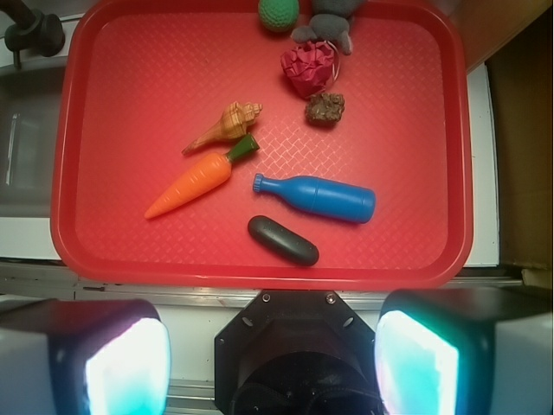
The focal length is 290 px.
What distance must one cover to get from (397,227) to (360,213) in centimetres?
5.0

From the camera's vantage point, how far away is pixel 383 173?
27.8cm

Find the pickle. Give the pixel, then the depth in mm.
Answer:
[282, 240], 256 mm

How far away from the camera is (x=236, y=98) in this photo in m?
0.285

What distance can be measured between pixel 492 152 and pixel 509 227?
8.2 cm

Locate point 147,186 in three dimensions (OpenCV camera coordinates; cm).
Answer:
(-11.5, -2.5, 28.2)

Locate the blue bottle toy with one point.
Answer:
(317, 197)

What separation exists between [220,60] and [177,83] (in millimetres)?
50

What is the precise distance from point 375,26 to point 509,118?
0.170 meters

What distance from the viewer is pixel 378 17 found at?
289 millimetres

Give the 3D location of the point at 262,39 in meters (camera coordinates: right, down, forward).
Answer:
(0.000, -0.179, 0.289)

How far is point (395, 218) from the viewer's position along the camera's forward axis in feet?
0.900

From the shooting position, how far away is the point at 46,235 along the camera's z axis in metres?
0.284

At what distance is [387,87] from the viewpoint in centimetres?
28.4

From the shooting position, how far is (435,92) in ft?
0.930

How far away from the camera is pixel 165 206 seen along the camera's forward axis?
0.265m
